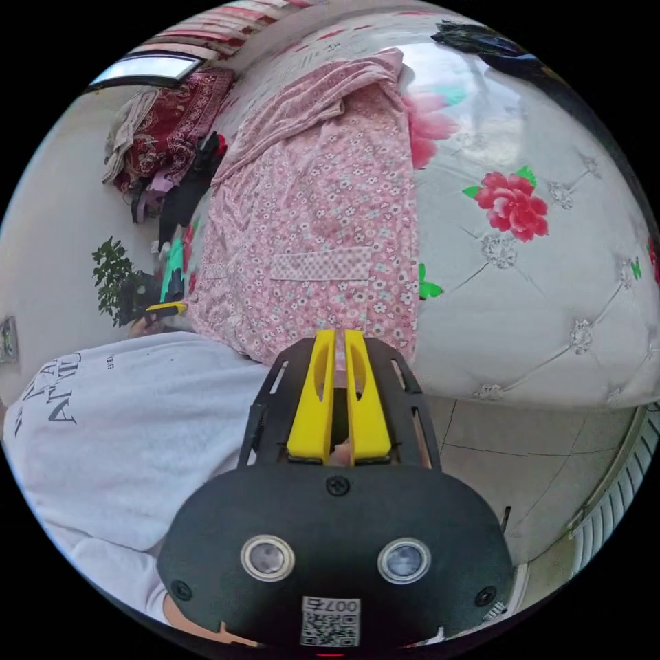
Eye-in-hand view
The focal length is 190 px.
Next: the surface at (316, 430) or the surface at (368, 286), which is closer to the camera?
the surface at (316, 430)

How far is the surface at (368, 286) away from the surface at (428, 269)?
2.4 in

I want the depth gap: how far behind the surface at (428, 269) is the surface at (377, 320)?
1.2 in

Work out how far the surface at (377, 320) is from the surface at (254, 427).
5.8 in

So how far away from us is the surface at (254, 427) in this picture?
2.6 in

